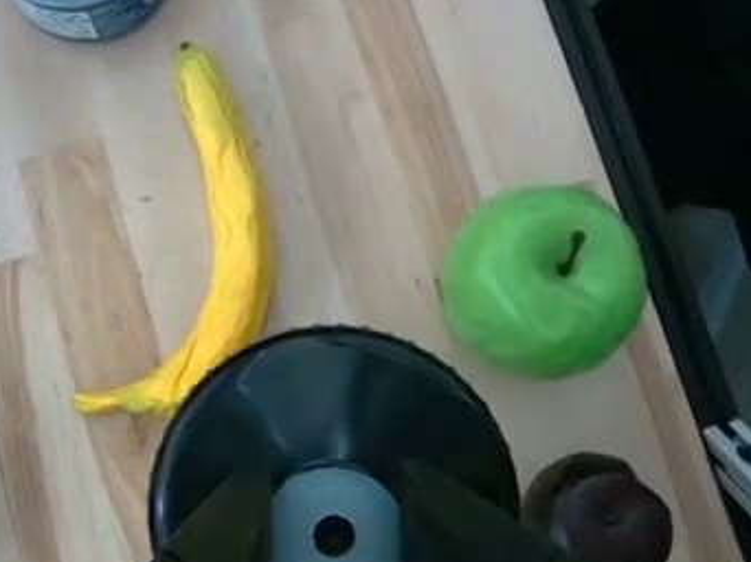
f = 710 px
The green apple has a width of 8 cm.
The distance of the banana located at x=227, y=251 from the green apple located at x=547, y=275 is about 13 cm.
